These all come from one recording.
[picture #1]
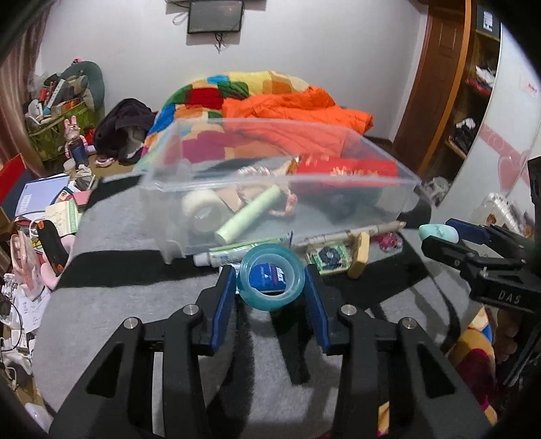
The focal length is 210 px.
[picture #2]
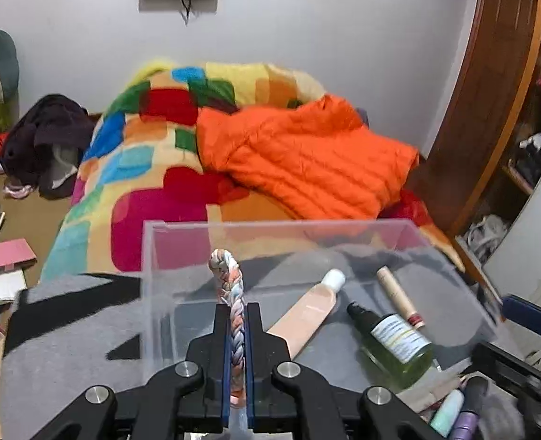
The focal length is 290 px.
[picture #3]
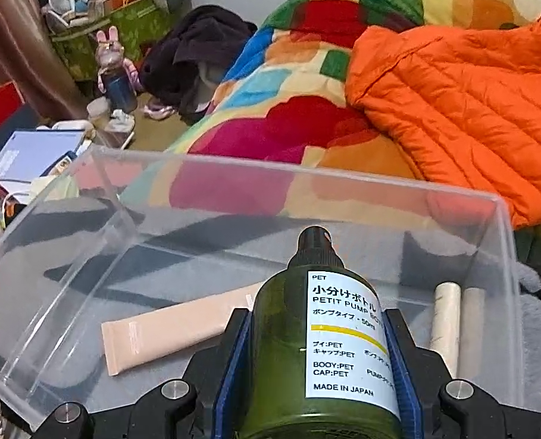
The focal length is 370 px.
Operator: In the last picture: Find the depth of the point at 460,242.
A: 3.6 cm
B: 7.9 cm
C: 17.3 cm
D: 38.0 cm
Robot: C
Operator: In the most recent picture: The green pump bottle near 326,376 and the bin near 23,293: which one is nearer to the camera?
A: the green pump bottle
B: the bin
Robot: A
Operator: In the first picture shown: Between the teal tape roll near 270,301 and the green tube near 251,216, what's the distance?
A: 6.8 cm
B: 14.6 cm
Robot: A
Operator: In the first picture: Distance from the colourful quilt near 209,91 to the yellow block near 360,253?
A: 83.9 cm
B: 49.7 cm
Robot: A
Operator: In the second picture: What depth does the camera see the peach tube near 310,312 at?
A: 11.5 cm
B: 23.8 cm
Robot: B
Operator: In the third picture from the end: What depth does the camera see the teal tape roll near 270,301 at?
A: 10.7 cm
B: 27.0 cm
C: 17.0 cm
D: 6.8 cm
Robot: A
